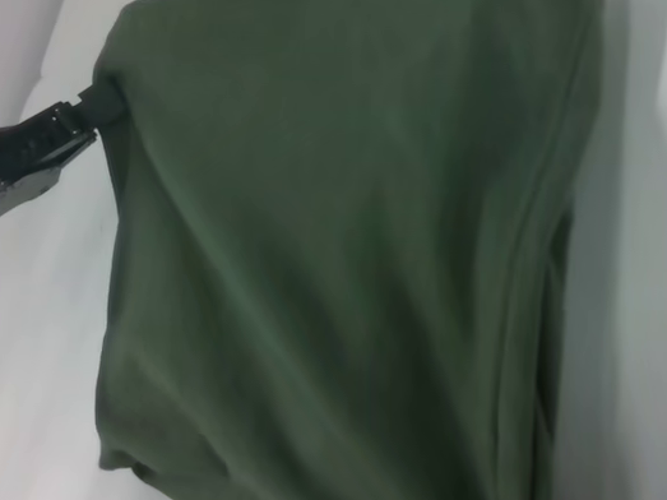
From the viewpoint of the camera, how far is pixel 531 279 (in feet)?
0.811

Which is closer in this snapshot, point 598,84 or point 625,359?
point 625,359

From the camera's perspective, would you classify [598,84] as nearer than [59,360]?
Yes

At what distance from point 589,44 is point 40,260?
1.634 ft

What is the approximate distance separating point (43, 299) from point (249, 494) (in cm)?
34.7

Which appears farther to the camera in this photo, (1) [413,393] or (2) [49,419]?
(2) [49,419]

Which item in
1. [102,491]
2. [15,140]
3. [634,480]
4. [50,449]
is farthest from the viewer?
[50,449]

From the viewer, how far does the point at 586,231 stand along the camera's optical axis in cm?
24.2

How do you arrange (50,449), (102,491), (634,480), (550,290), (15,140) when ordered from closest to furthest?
1. (634,480)
2. (550,290)
3. (15,140)
4. (102,491)
5. (50,449)

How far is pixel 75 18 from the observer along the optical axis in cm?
80.7

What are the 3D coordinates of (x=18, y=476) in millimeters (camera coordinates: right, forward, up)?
(-207, 520, -149)

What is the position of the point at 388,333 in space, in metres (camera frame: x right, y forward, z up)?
(0.020, 0.281, -0.031)

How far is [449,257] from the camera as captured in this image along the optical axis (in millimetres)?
275

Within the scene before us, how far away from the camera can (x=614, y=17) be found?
26.3 centimetres

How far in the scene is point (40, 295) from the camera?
1.991ft

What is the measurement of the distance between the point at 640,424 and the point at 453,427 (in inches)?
2.47

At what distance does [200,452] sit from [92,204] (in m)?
0.307

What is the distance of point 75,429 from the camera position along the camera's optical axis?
476mm

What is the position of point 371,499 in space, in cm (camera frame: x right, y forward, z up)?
(1.3, 26.2, -8.4)

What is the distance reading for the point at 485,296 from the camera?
259mm

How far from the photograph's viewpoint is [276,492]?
0.959ft

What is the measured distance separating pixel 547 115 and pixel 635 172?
43 mm

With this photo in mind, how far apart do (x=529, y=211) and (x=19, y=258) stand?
53.9 cm
